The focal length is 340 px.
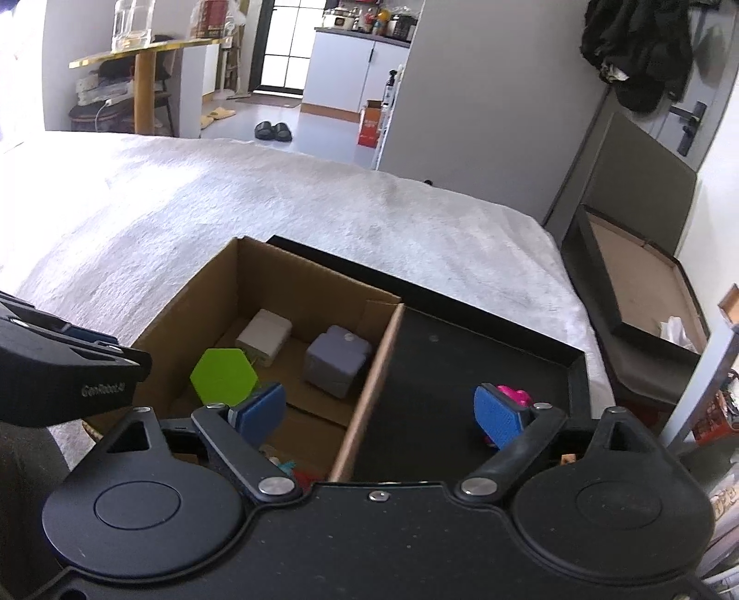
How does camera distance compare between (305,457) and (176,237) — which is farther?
(176,237)

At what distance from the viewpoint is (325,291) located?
281 millimetres

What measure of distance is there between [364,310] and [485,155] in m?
1.475

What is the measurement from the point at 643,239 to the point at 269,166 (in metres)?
0.913

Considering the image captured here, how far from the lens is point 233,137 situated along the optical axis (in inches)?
71.75

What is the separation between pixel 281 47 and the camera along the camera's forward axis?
2.393 meters

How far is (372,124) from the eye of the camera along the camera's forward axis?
6.406 feet

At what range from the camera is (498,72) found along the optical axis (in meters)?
1.184

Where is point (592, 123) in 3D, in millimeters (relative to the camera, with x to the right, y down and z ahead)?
(1004, -853, 1226)

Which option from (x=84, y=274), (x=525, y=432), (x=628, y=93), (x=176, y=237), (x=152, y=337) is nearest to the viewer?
(x=525, y=432)

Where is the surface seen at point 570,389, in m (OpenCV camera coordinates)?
(0.231, 0.103, 0.361)

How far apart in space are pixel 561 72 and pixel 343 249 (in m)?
1.425

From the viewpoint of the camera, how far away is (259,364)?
0.290 m

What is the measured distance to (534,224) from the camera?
2.213ft

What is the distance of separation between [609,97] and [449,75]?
756 mm

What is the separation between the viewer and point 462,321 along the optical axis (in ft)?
1.286

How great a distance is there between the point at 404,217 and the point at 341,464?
18.73 inches

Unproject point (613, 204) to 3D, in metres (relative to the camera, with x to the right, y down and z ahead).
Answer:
(0.578, -0.246, 0.684)

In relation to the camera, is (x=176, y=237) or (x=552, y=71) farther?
(x=552, y=71)

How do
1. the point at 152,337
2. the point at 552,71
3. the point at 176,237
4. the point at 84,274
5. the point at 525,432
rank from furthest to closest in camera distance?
1. the point at 552,71
2. the point at 176,237
3. the point at 84,274
4. the point at 152,337
5. the point at 525,432

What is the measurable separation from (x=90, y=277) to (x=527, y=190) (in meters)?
1.733

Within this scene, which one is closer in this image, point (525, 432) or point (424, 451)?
point (525, 432)

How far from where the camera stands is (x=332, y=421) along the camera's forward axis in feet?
0.895
